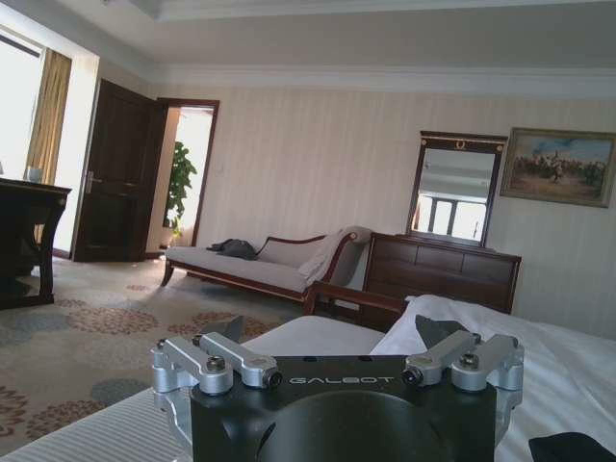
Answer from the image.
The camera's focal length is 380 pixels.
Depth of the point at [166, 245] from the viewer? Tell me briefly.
The distance from the camera to the point at [166, 245] is 5391 millimeters.

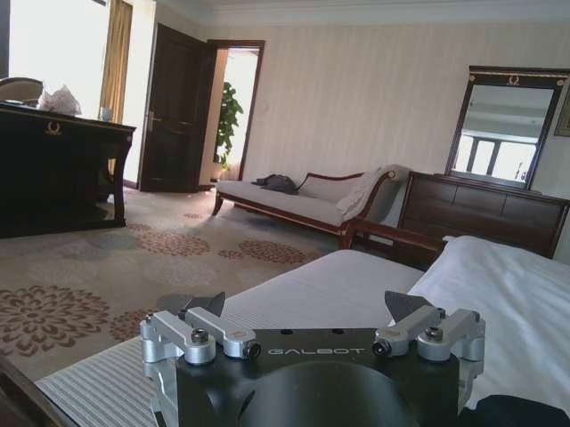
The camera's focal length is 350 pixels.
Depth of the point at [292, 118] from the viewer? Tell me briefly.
The distance from the camera to the point at [292, 118] is 4140 millimeters.

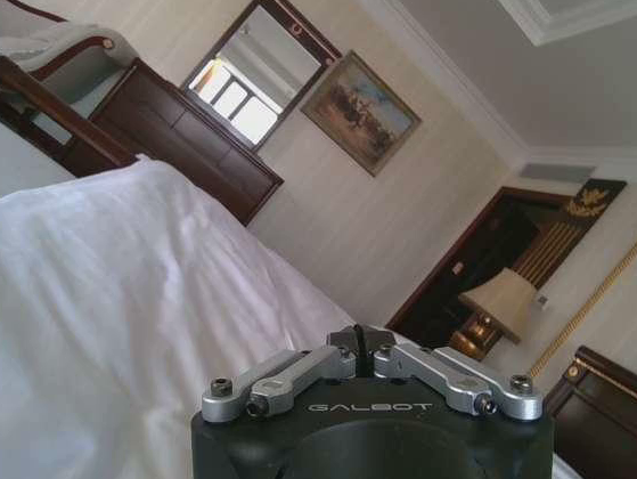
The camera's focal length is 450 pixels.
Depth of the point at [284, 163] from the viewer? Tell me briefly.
The distance from the camera to the point at [284, 163] is 3515 millimeters.

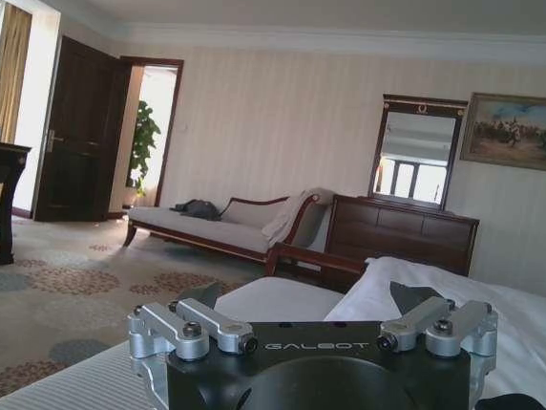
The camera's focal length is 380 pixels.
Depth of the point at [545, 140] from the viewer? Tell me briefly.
The distance from the camera to the point at [545, 140] is 3111 millimeters.

